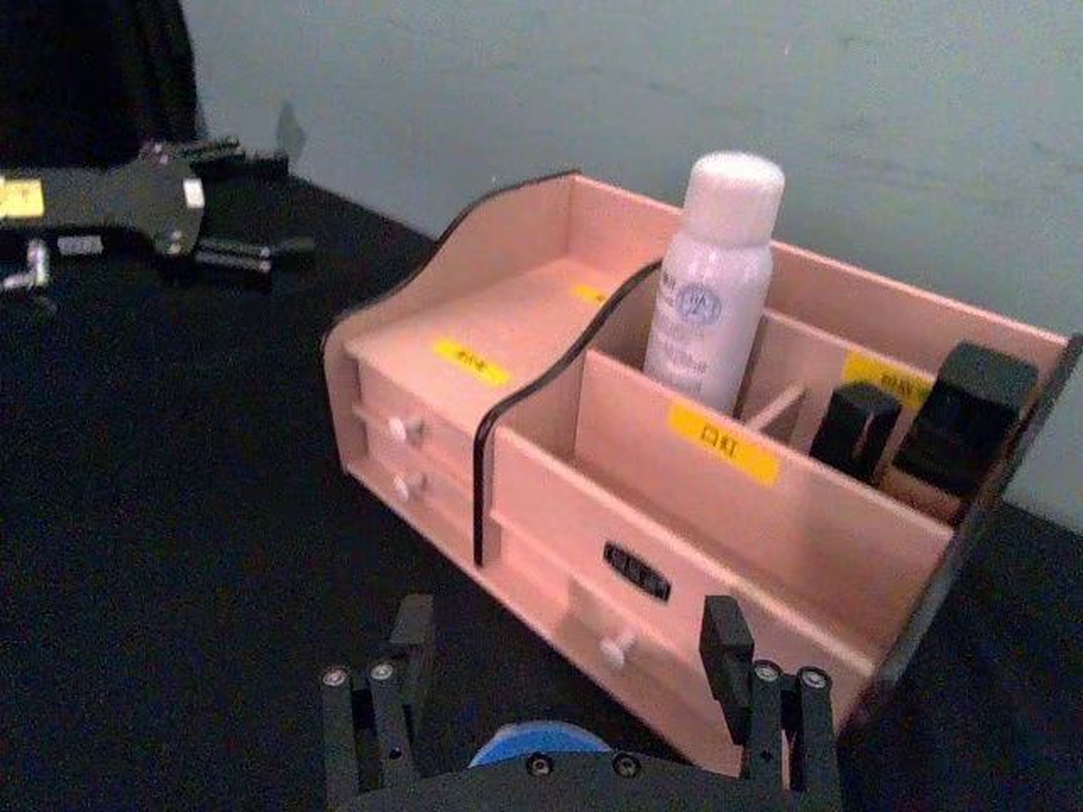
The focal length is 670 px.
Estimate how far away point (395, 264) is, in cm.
61.3
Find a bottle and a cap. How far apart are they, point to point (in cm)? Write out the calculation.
Bottle: at (716, 266), depth ≈ 25.6 cm
Cap: at (735, 186), depth ≈ 24.2 cm
Gap across the image ≈ 2.6 cm
Depth gap = 25.6 − 24.2 = 1.4 cm
Straight-line distance = √(gap across the image² + depth gap²) = √(2.6² + 1.4²) = 3.0 cm
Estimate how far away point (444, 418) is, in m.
0.299
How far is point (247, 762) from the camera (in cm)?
24.9
